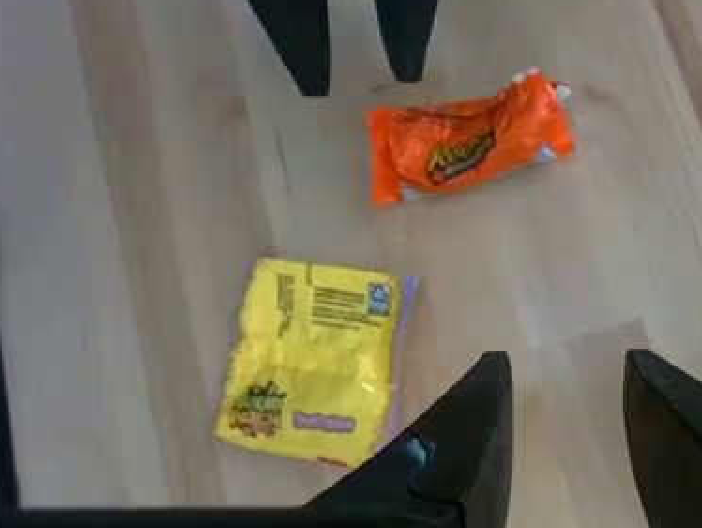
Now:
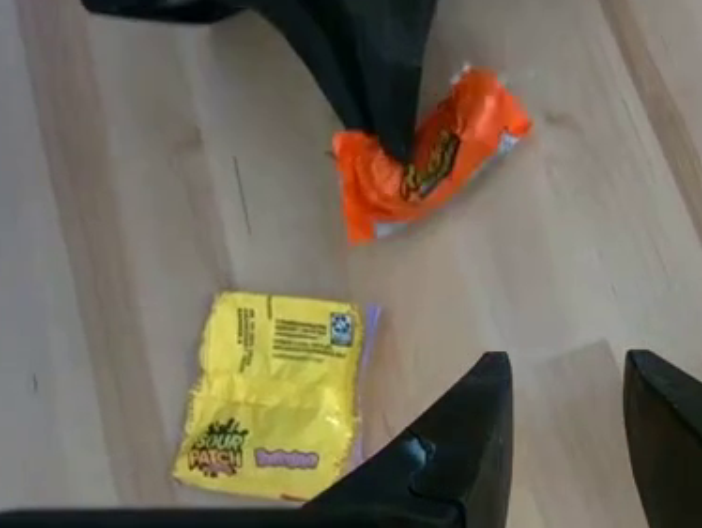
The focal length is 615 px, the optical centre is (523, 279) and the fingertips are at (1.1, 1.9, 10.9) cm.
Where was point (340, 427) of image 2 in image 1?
[375, 394]
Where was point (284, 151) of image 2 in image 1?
[325, 123]
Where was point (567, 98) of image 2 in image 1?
[609, 77]
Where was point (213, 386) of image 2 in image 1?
[252, 349]
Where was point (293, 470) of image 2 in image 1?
[330, 434]
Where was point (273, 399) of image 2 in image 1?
[310, 364]
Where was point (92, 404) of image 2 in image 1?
[138, 364]
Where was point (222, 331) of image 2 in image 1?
[262, 297]
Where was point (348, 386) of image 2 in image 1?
[384, 354]
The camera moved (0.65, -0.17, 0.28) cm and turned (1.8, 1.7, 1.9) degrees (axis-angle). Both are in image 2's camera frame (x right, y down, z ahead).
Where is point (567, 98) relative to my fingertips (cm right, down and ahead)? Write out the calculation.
Same point in image 1: (609, 77)
Lens distortion: small
Without the rotation = (609, 77) rotated by (-1.8, -1.7, -1.9) degrees = (583, 96)
Shift in x = 583 - 567 = 16 px
Pixels from centre = 583 - 523 = 60 px
Depth = (focal length * move right - pixels from centre * move ahead) / shift = (615 * 0.65 - 60 * 0.28) / 16 = (399.75 - 16.8) / 16 = 382.95 / 16 = 23.9 cm
Right of the camera = (x - centre x) * depth / focal length = (567 - 523) * 23.9 / 615 = 1.7 cm
Down from the camera = (y - centre y) * depth / focal length = (98 - 279) * 23.9 / 615 = -7.0 cm
Offset = (right, down, depth) - fingertips = (1.7, -7.0, 23.9) - (1.1, 1.9, 10.9) = (0.6, -8.9, 13.0) cm
Is that point where the fingertips would close? no
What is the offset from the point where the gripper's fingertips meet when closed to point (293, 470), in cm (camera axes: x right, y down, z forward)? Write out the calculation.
Same point in image 1: (330, 434)
Lens distortion: small
Without the rotation = (330, 434) rotated by (-1.8, -1.7, -1.9) degrees = (314, 463)
Shift in x = 314 - 293 = 21 px
Pixels from centre = 314 - 523 = -209 px
Depth = (focal length * move right - pixels from centre * move ahead) / shift = (615 * 0.65 - (-209) * 0.28) / 21 = (399.75 - (-58.52)) / 21 = 458.27 / 21 = 21.8 cm
Right of the camera = (x - centre x) * depth / focal length = (293 - 523) * 21.8 / 615 = -8.2 cm
Down from the camera = (y - centre y) * depth / focal length = (470 - 279) * 21.8 / 615 = 6.8 cm
Offset = (right, down, depth) - fingertips = (-8.2, 6.8, 21.8) - (1.1, 1.9, 10.9) = (-9.3, 4.9, 10.9) cm
Is that point where the fingertips would close? no
